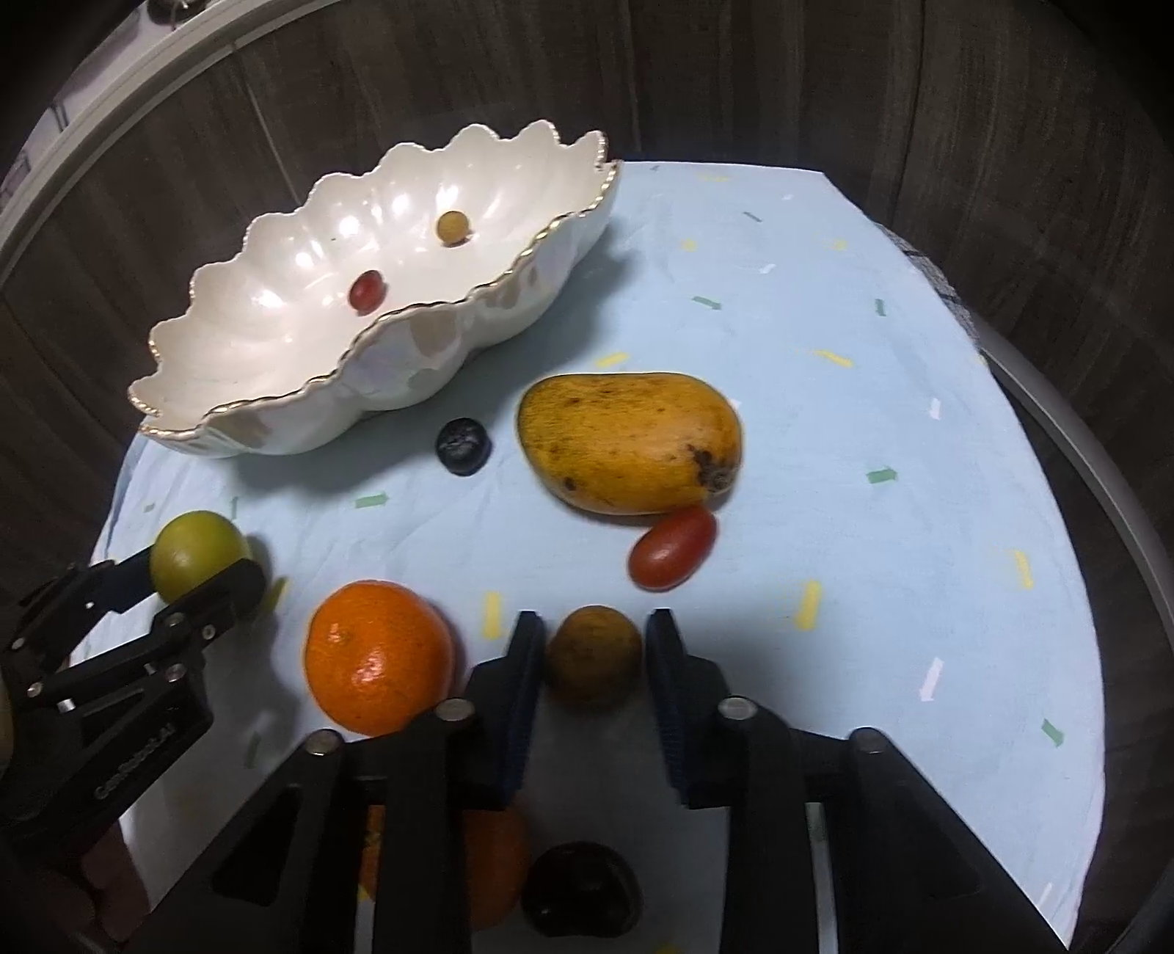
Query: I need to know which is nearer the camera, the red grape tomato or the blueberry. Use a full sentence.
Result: When the red grape tomato and the blueberry are compared by distance to the camera, the closer is the red grape tomato.
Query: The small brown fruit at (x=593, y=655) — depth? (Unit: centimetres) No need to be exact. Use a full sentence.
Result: From where the picture was taken, the small brown fruit at (x=593, y=655) is about 11 cm away.
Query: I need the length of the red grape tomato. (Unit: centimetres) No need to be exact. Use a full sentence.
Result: At its longest, the red grape tomato measures roughly 3 cm.
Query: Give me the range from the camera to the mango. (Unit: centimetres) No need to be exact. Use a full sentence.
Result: Looking through the camera, the mango is about 12 cm away.
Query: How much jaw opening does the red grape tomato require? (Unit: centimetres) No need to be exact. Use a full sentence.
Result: To fit around the red grape tomato, the fingers should spread 2 cm.
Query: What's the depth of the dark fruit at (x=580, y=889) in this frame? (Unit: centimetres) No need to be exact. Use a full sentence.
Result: The dark fruit at (x=580, y=889) sits 7 cm from the camera.
